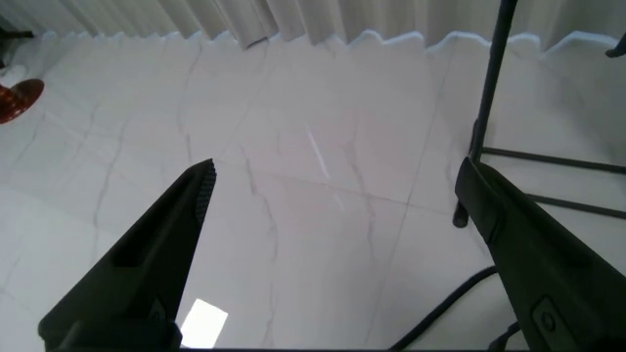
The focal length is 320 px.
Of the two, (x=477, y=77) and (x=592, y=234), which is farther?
(x=477, y=77)

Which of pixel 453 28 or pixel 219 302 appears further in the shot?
pixel 453 28

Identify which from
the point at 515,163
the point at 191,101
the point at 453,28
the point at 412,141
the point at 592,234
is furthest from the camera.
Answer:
the point at 191,101

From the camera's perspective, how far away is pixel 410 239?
97.4 centimetres

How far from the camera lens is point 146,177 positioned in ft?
4.657

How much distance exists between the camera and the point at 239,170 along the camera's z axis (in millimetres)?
1296

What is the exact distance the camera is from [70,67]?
2.139m

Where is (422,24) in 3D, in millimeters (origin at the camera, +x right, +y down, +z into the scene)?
(455, -620, 1299)

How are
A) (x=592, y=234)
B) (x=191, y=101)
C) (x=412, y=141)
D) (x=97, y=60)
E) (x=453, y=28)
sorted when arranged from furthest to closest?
(x=97, y=60) > (x=191, y=101) > (x=453, y=28) > (x=412, y=141) > (x=592, y=234)

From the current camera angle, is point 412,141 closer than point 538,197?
No

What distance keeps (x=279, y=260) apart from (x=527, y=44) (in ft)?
4.044

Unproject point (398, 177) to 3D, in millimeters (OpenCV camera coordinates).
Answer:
(298, 4, 1085)

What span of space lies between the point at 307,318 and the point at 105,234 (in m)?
0.945

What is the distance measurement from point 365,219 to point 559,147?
2.115 ft

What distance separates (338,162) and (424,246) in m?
0.422

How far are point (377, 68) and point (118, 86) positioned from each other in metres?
1.498

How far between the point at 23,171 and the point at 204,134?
109.3 centimetres

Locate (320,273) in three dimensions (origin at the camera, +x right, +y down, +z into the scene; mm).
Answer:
(29, 305, 999)

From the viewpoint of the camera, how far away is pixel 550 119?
3.415ft

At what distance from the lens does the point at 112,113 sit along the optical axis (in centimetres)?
173.9

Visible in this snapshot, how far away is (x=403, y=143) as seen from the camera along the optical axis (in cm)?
114.9

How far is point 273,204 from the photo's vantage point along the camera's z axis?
3.835ft

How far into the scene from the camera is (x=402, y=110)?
4.015 feet
